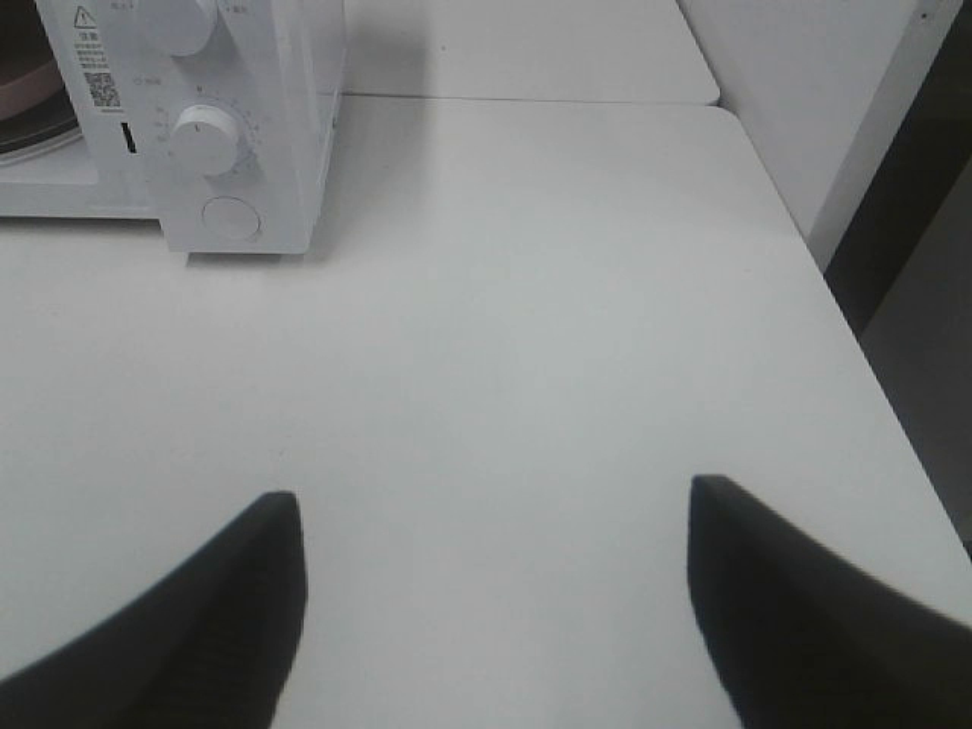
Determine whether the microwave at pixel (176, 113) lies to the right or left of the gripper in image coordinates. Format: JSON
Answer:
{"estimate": "left"}
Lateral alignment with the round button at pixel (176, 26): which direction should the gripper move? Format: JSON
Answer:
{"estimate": "left"}
